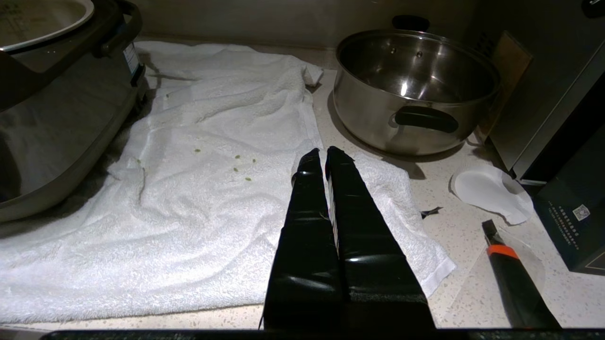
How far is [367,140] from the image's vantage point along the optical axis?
0.48 meters

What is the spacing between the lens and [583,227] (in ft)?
1.18

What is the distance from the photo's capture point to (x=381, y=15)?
0.62m

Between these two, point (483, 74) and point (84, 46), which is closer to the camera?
point (84, 46)

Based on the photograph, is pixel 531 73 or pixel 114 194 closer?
pixel 114 194

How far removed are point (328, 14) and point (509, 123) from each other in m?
0.40

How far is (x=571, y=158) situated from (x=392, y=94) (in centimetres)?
24.2

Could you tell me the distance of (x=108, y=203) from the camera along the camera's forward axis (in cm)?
37.0

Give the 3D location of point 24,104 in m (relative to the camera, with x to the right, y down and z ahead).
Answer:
(-0.258, -0.063, 0.283)

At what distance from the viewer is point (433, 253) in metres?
0.33

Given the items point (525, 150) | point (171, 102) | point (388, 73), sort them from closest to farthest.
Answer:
point (525, 150)
point (171, 102)
point (388, 73)

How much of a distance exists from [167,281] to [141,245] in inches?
2.24

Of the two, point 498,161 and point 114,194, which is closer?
point 114,194

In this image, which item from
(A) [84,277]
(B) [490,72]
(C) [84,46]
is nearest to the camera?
(A) [84,277]

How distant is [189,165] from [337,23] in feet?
1.44

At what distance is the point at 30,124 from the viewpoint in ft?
0.96

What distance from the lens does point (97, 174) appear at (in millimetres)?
407

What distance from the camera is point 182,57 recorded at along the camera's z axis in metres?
0.63

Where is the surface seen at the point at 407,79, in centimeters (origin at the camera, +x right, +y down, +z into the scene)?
(20.0, -17.7, 57.8)

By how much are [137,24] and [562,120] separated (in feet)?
1.91

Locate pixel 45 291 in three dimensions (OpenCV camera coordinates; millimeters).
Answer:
(-255, 119, 302)

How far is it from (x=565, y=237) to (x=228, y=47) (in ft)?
2.20

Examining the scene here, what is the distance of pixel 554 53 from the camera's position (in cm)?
38.0
